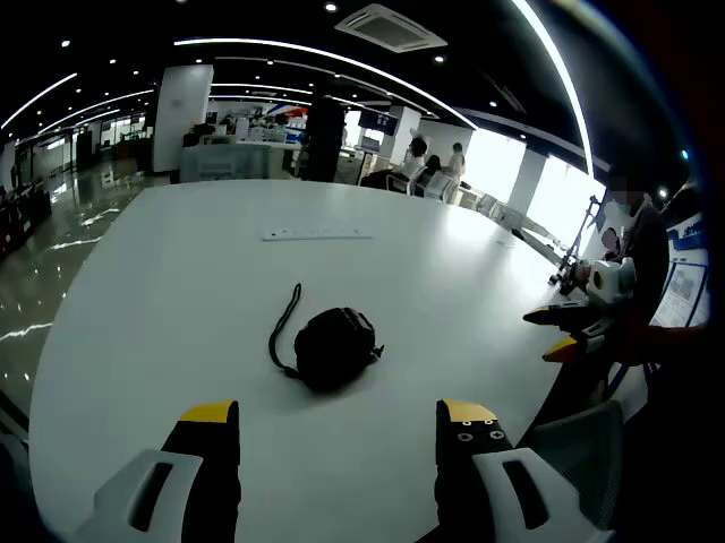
<question>Is the spot at 424,106 further away from the camera than the spot at 375,415?
(A) Yes
(B) No</question>
<answer>A</answer>
<question>Which one's nearer, the spot at 540,359 or the spot at 367,390?
(A) the spot at 367,390
(B) the spot at 540,359</question>
<answer>A</answer>
<question>Please compare the spot at 443,394 and the spot at 187,125 and say which is nearer to the camera.
(A) the spot at 443,394
(B) the spot at 187,125</question>
<answer>A</answer>
<question>Based on this photo, what's the distance between the spot at 443,394 and the spot at 367,390?
(A) 17.5 cm
(B) 10.5 cm</question>
<answer>B</answer>
<question>Looking at this photo, what's the depth of the spot at 443,108?
(A) 257.2 cm
(B) 419.6 cm</question>
<answer>B</answer>
<question>Next, the distance between the spot at 187,125 and the spot at 443,108.
(A) 299.7 cm
(B) 556.5 cm</question>
<answer>B</answer>
